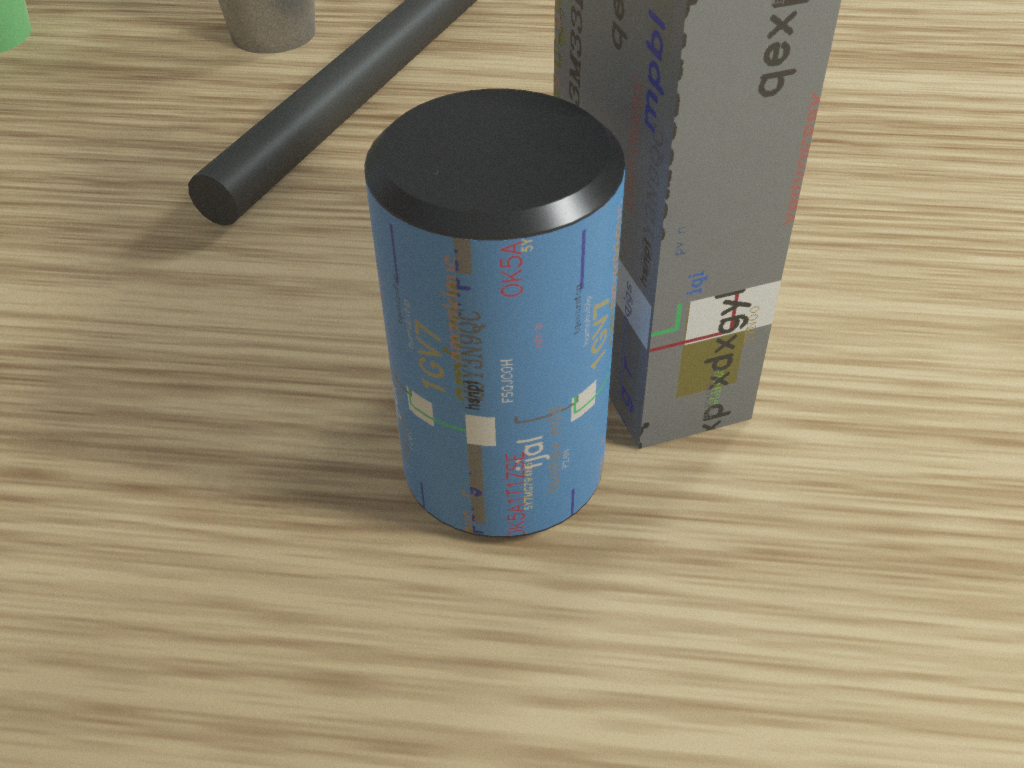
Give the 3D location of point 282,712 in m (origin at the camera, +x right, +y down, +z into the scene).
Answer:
(-0.063, 0.090, 0.282)

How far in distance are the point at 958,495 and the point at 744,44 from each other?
0.551 feet

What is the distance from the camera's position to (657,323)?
30.9 centimetres

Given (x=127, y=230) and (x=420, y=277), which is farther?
(x=127, y=230)

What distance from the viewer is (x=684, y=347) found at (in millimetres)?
320

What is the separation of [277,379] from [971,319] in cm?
26.2

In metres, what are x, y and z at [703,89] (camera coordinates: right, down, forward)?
(0.048, -0.073, 0.257)

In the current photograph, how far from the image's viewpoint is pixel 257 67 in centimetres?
54.6

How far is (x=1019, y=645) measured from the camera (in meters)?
0.293

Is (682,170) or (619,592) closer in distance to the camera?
(682,170)

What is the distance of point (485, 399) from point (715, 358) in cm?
9.0

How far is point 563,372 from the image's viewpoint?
275mm

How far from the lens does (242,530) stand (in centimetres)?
32.6

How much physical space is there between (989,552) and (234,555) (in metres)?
0.233

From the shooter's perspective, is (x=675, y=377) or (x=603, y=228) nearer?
(x=603, y=228)

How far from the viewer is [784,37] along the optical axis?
25.5 centimetres

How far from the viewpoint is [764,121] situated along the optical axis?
27.0 cm

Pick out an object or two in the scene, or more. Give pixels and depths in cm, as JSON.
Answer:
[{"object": "can", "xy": [498, 302], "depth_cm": 25.2}]
